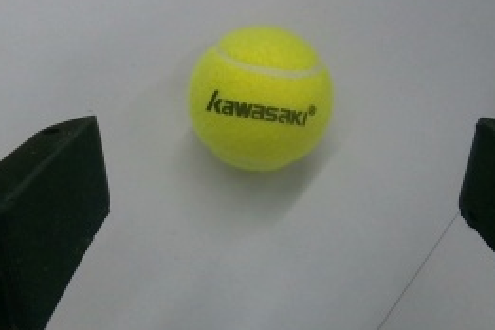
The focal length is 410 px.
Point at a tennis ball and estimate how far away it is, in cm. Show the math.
Position in the image: (262, 91)
Opposite edges: (259, 27), (259, 169)
Size in pixels = 169 - 27 = 142 px
Physical size ≈ 6.1 cm
Distance = focal length × physical size / size in pixels = 410 × 6.1 / 142 = 17.6 cm
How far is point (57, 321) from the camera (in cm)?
17.6
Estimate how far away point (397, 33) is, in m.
0.269
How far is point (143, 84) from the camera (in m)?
0.231
